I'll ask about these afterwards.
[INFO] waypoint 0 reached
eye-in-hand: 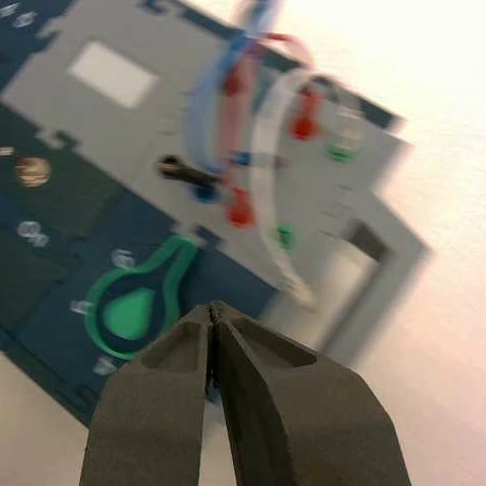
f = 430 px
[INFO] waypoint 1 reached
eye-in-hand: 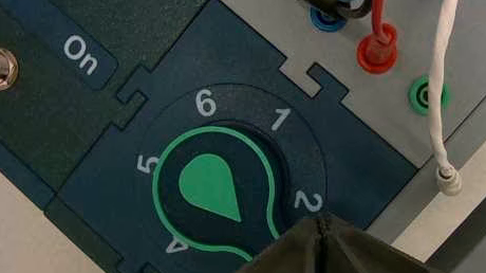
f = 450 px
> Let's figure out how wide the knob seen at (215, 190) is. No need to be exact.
4 centimetres.
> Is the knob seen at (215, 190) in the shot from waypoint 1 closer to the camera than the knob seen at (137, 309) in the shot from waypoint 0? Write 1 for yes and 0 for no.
1
